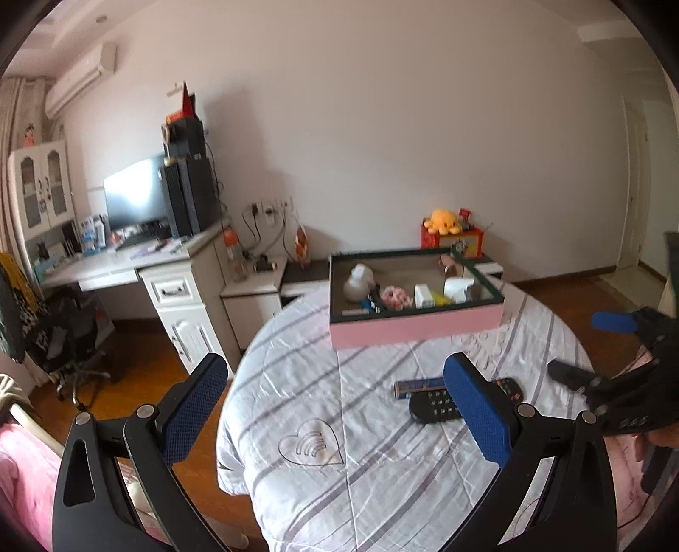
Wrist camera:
- which nearer point (536, 327) vs point (217, 179): point (536, 327)
- the round tabletop seen at (297, 480) z distance from camera: 20cm
